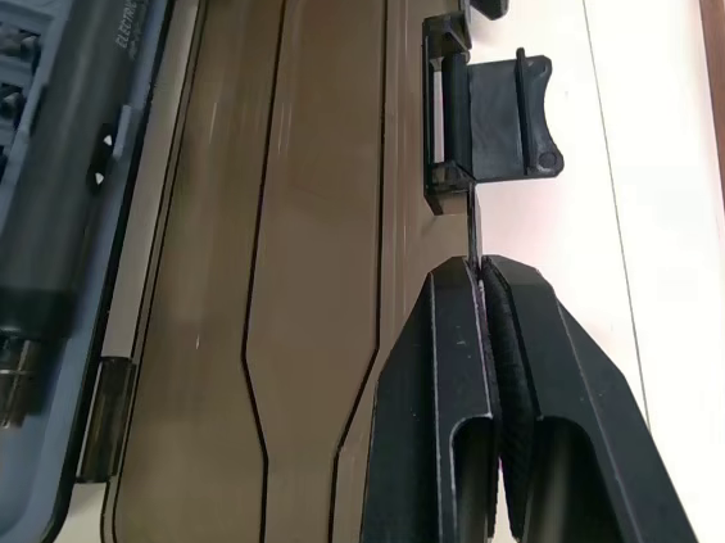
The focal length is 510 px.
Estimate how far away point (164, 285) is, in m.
0.142
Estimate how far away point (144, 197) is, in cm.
14.6
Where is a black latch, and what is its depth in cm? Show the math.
Location: (497, 137)
Endpoints: (425, 114), (543, 110)
Span in the image = √((543 - 425)² + (114 - 110)²) = 118 px
Real span ≈ 2.9 cm
Depth = focal length × real span / span in the image = 510 × 2.9 / 118 = 12.5 cm
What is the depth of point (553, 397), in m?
0.061
